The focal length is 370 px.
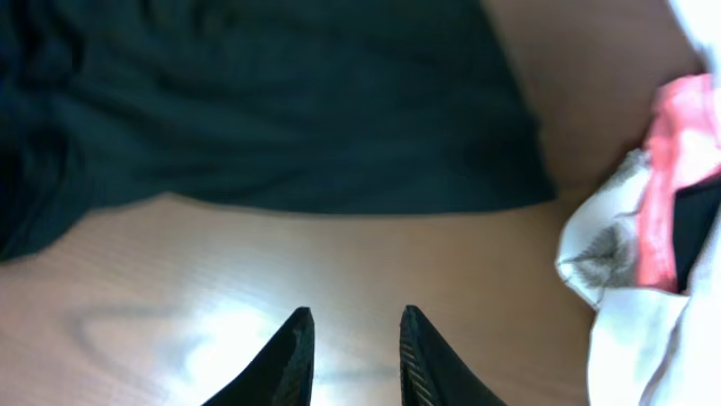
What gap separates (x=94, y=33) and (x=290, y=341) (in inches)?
15.64

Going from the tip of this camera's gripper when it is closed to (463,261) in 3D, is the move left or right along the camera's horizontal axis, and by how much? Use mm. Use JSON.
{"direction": "right", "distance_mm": 95}

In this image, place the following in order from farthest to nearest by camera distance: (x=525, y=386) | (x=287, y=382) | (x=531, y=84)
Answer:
(x=531, y=84), (x=525, y=386), (x=287, y=382)

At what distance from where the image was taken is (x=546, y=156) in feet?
1.094

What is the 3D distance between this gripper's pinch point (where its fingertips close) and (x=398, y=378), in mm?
256

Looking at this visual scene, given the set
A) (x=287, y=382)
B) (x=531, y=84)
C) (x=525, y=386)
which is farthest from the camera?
(x=531, y=84)

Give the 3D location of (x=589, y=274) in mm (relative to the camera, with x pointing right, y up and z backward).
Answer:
(198, -62, -309)

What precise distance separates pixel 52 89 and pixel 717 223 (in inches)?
22.64

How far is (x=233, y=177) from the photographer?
33.0 centimetres

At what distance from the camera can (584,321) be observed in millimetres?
322

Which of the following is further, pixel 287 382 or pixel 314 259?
pixel 314 259

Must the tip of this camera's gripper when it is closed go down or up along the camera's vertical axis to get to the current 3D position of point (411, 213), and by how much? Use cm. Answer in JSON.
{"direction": "up", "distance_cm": 2.4}

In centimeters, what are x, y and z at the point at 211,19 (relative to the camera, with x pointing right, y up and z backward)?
(-13.7, 17.0, -34.1)

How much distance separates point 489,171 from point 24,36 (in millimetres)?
446

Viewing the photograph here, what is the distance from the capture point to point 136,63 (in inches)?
13.27

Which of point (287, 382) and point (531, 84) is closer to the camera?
point (287, 382)

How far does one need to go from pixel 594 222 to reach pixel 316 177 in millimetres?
251

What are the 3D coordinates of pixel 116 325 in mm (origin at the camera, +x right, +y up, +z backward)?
(-214, -110, -322)

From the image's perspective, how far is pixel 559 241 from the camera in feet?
1.073

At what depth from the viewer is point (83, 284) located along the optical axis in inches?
12.79

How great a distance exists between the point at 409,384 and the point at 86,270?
351 millimetres

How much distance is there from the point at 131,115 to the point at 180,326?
0.641ft

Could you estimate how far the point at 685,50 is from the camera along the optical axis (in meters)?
0.341

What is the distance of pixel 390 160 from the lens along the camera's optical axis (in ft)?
1.087

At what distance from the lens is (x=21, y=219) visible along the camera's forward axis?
1.051ft

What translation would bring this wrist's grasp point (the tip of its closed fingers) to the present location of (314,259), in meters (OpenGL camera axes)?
(-0.037, -0.017, -0.232)

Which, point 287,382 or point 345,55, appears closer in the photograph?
point 287,382
